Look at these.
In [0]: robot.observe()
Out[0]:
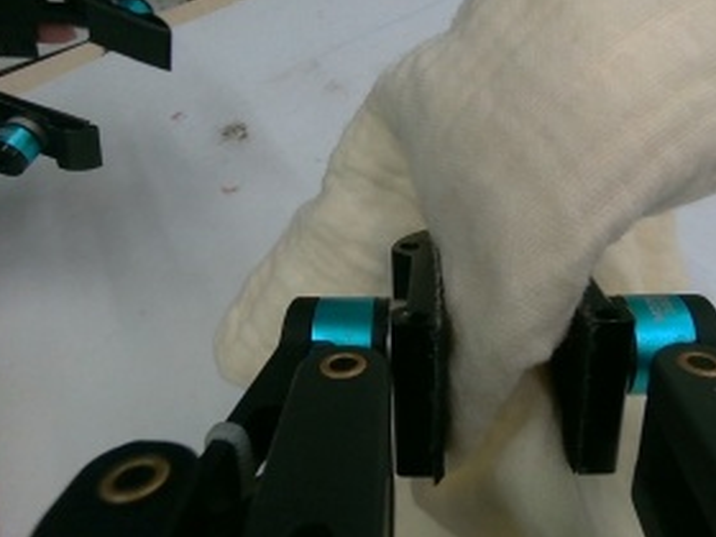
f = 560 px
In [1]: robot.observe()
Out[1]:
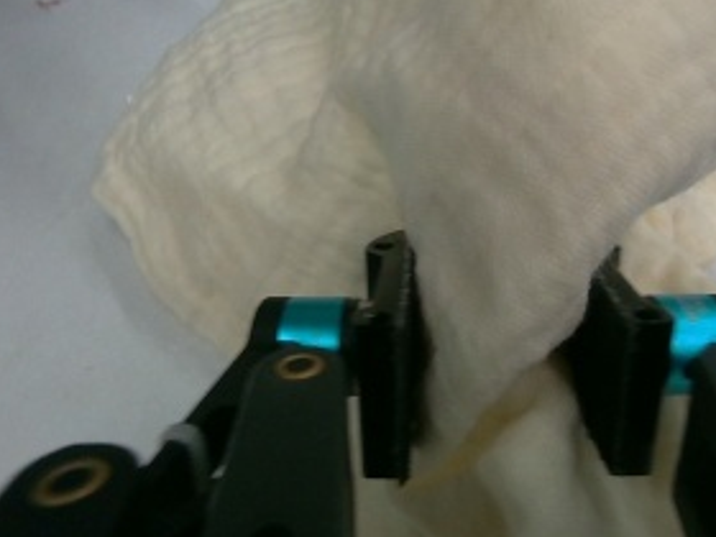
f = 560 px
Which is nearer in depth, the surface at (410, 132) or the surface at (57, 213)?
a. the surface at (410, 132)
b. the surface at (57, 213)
a
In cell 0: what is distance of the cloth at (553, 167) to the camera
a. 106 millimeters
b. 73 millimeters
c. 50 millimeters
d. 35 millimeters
b
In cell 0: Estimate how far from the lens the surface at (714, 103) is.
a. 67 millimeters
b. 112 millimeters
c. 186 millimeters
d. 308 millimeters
a
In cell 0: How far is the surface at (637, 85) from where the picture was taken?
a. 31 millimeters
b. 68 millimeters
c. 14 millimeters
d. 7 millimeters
b
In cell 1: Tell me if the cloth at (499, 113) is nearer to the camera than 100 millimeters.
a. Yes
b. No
a
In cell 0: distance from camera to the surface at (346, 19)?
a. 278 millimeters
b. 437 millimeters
b
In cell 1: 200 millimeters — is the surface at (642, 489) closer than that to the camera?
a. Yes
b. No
a
